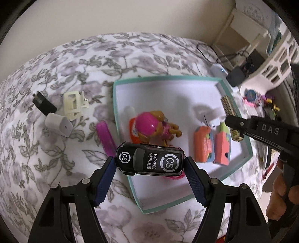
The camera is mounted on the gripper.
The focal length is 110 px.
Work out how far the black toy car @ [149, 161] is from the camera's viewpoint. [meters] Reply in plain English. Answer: The camera is separated from the black toy car @ [149, 161] by 0.103 m.
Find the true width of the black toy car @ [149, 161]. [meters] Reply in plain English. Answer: The width across the black toy car @ [149, 161] works out to 0.030 m.
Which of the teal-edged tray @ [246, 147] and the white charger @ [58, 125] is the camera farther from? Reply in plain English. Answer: Of the two, the teal-edged tray @ [246, 147] and the white charger @ [58, 125], the farther is the teal-edged tray.
